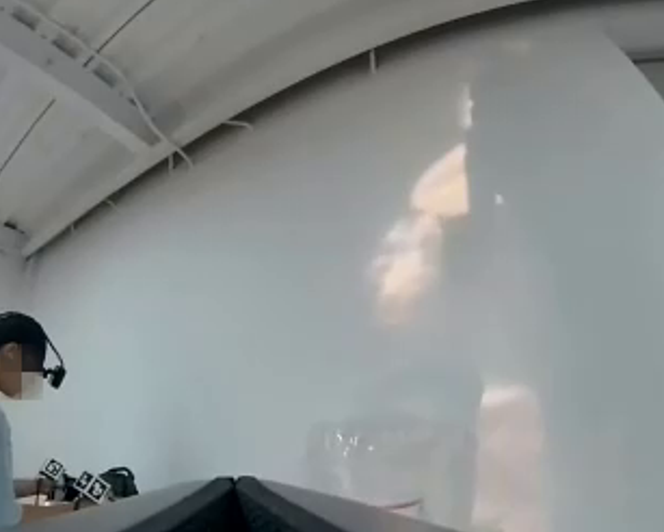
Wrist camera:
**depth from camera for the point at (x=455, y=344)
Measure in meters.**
0.887 m

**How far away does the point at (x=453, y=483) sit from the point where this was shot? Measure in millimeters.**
733 mm

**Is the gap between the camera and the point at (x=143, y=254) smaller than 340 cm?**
yes

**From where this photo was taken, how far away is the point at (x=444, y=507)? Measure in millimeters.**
707 mm

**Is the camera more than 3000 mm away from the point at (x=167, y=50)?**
no

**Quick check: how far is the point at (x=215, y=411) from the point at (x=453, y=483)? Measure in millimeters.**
798 mm

